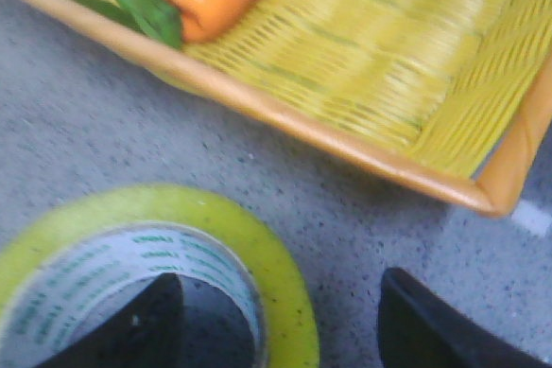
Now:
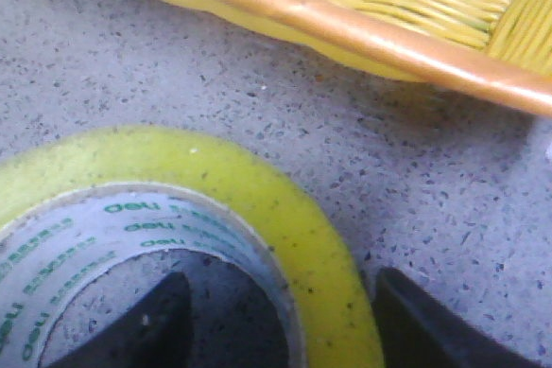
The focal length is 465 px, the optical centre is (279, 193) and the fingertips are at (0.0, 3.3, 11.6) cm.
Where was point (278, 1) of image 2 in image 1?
[265, 110]
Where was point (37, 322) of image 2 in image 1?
[66, 323]
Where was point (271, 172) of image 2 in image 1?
[253, 220]
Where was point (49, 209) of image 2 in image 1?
[97, 237]
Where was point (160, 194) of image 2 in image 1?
[175, 231]
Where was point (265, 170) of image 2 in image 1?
[249, 218]
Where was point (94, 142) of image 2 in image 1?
[132, 193]
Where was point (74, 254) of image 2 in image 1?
[102, 272]
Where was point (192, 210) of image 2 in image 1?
[196, 243]
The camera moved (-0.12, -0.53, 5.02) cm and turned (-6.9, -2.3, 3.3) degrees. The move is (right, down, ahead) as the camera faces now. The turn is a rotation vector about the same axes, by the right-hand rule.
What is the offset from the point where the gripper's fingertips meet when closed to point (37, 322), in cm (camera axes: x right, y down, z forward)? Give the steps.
In image 1: (66, 323)
Lens distortion: small
Corrected for the turn = (66, 323) rotated by (6.9, 2.3, -3.3) degrees = (99, 274)
Parallax in x = 99 - 37 = 62 px
Pixels from centre = 99 - 279 = -180 px
Depth = (focal length * move right - pixels from centre * move ahead) / parallax = (465 * (-0.12) - (-180) * 5.02) / 62 = (-55.8 - (-903.6)) / 62 = 847.8 / 62 = 13.7 cm
Right of the camera = (x - centre x) * depth / focal length = (37 - 279) * 13.7 / 465 = -7.1 cm
Down from the camera = (y - centre y) * depth / focal length = (322 - 193) * 13.7 / 465 = 3.8 cm
From the fingertips = (right, down, depth) - fingertips = (-7.1, 3.8, 13.7) - (0.0, 3.3, 11.6) = (-7.1, 0.5, 2.1) cm
Between the fingers? no
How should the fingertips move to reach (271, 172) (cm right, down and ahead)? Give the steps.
In image 1: (253, 220)
Lens distortion: small
Corrected for the turn = (253, 220) rotated by (6.9, 2.3, -3.3) degrees = (272, 165)
Parallax in y = 165 - 172 = -7 px, too small to triangulate
Depth by eye: about 10.9 cm
Right of the camera = (x - centre x) * depth / focal length = (271 - 279) * 10.9 / 465 = -0.2 cm
Down from the camera = (y - centre y) * depth / focal length = (172 - 193) * 10.9 / 465 = -0.5 cm
From the fingertips = (right, down, depth) - fingertips = (-0.2, -0.5, 10.9) - (0.0, 3.3, 11.6) = (-0.2, -3.8, -0.7) cm
Between the fingers? no
